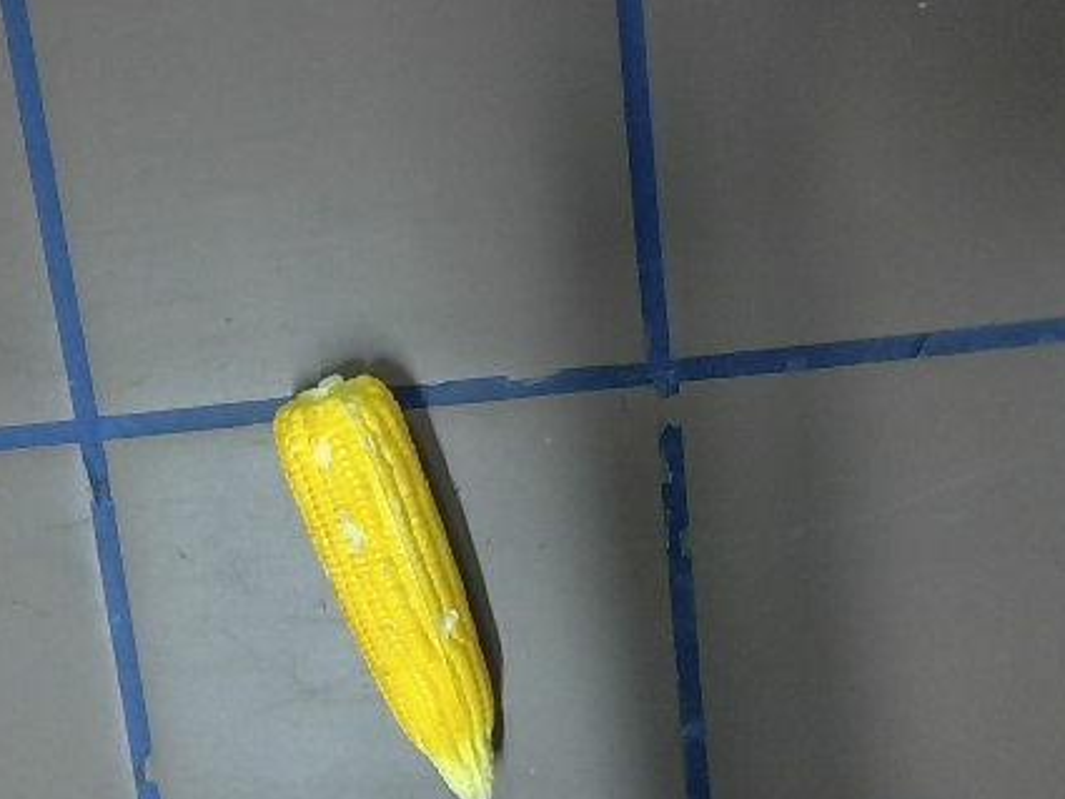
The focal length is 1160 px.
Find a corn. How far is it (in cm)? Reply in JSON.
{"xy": [349, 457], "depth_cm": 42.7}
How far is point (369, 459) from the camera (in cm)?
42.8
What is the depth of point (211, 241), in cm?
46.2
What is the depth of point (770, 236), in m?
0.45
